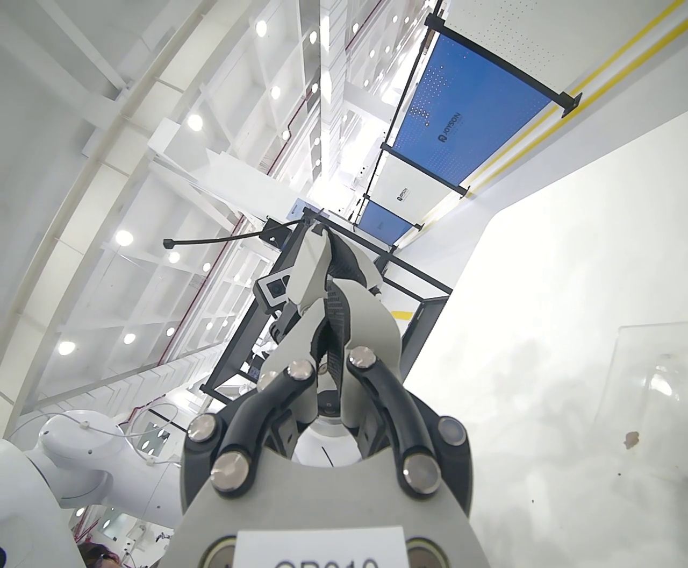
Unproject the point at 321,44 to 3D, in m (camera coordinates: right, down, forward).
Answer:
(-0.171, -3.400, 3.480)

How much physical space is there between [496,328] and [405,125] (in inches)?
102.59

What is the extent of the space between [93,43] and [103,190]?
1.117 meters

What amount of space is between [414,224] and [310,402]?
4236 millimetres

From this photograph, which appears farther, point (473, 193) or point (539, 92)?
point (473, 193)

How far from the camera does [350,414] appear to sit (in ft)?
0.294

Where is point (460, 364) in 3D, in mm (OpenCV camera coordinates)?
(205, 135, 411)

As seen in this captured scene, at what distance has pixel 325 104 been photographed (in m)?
4.304

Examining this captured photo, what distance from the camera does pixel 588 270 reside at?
26.9cm

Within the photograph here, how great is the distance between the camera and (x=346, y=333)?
9.7 centimetres

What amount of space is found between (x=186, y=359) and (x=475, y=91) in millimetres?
5700

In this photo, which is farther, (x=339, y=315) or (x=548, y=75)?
(x=548, y=75)

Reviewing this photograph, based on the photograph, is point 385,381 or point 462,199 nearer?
point 385,381

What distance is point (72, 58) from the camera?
1.642 m

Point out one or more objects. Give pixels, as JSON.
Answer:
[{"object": "zip tie", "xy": [215, 240]}]

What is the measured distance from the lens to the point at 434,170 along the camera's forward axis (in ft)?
9.220

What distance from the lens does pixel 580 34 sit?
1017 mm

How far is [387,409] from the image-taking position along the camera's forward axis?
70mm
